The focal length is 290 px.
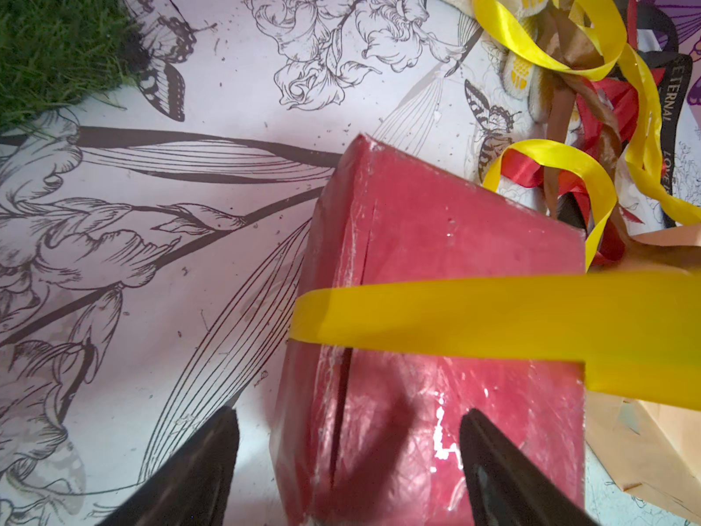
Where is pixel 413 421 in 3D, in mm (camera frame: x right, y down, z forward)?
(23, 54, 108)

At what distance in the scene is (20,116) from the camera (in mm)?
136

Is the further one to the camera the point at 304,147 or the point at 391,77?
the point at 391,77

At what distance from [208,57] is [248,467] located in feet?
0.733

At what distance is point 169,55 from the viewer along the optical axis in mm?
172

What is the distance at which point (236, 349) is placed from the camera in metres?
0.163

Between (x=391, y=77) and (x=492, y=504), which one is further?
(x=391, y=77)

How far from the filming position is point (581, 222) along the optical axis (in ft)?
0.854

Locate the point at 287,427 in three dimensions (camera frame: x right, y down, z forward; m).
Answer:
(-0.025, 0.060, 0.117)

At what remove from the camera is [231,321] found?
0.538 ft

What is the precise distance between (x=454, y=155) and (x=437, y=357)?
0.575 ft

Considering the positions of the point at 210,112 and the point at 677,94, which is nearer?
the point at 210,112

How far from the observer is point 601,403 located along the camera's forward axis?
196mm

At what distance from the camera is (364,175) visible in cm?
11.6

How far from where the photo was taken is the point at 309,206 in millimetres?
189

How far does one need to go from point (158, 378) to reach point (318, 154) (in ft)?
0.494

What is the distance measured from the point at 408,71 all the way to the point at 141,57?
0.181m
